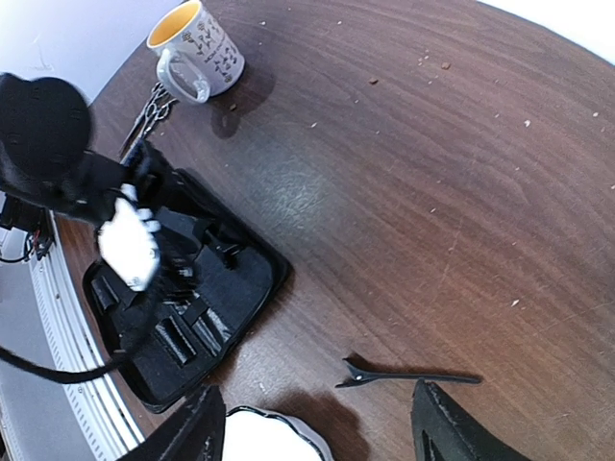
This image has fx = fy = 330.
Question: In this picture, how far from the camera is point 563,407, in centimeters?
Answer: 18.0

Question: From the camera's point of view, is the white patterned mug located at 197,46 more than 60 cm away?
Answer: no

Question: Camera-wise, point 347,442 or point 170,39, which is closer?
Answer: point 347,442

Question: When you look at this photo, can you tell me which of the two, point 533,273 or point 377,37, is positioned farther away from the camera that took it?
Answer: point 377,37

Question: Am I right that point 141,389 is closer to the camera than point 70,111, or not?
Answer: no

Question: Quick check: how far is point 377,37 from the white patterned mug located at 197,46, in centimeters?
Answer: 22.3

